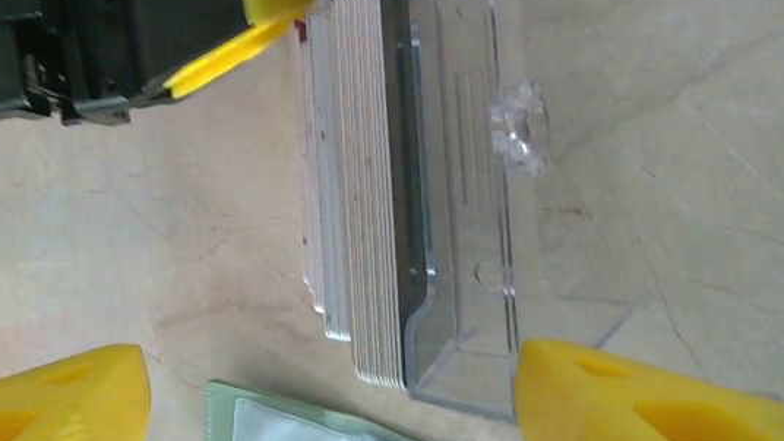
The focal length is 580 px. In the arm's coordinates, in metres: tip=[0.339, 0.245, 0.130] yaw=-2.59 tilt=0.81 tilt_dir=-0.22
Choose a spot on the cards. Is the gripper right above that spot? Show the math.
Cards: pixel (357, 169)
Going straight down, the gripper lands at: (547, 281)
Error right in the picture ≈ -0.024 m
Error up in the picture ≈ 0.036 m
Picture right, in the arm's axes = (cos(yaw), sin(yaw)) = (cos(-2.59), sin(-2.59)) = (-0.852, -0.524)
Picture up, in the arm's axes = (-sin(yaw), cos(yaw)) = (0.524, -0.852)
Move = error right × picture right + error up × picture up = -0.024 × (-0.852, -0.524) + 0.036 × (0.524, -0.852) = (0.039, -0.018) m
Target = tip + move = (0.339, 0.245) + (0.039, -0.018) = (0.378, 0.227) m
Distance to move = √(0.039² + (-0.018)²) = 0.043 m
Lined up (within 0.02 m)? 0.043 ≥ 0.02, so no
